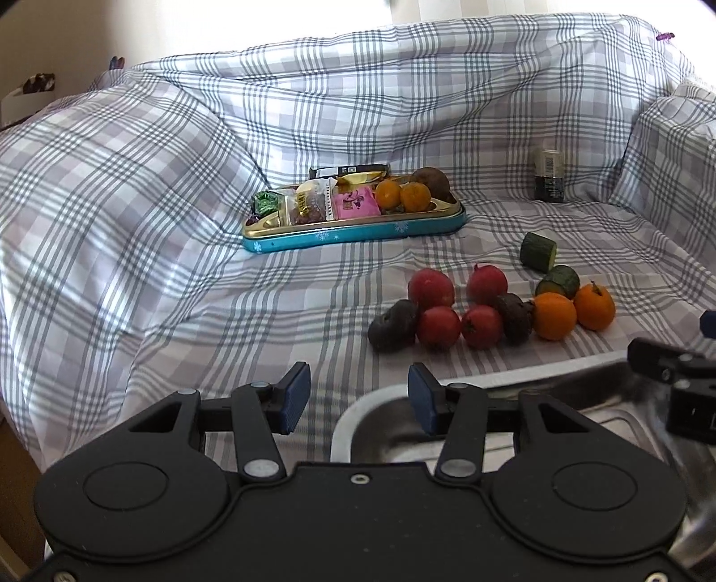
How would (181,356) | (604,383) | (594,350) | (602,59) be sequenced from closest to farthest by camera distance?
(604,383), (594,350), (181,356), (602,59)

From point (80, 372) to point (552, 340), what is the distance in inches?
17.68

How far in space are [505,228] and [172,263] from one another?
43.0 centimetres

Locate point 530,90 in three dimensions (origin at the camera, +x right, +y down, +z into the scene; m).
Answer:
(0.287, -0.342, 0.436)

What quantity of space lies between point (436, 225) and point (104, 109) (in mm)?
527

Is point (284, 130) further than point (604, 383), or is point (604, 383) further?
point (284, 130)

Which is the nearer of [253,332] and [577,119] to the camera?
[253,332]

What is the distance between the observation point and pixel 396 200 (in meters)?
0.406

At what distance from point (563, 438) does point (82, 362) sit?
39.2 cm

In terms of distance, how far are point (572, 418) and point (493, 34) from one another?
599 mm

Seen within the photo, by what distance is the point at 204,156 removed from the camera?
453mm

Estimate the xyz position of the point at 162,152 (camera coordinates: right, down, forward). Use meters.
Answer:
(-0.282, -0.199, 0.382)

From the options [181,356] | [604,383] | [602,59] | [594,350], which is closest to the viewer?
[604,383]

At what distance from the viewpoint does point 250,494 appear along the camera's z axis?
0.052 m

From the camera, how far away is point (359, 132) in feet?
1.662

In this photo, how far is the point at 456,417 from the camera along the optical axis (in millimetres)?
80

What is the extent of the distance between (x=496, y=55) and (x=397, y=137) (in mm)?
248

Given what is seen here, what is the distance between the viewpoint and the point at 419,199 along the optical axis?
0.393 m

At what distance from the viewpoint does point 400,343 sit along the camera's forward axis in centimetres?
24.3

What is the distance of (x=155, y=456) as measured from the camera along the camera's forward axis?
0.056 m

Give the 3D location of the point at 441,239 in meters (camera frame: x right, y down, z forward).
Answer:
(0.097, -0.066, 0.398)

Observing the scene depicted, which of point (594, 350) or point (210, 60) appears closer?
point (594, 350)

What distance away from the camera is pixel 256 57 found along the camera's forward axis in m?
0.442
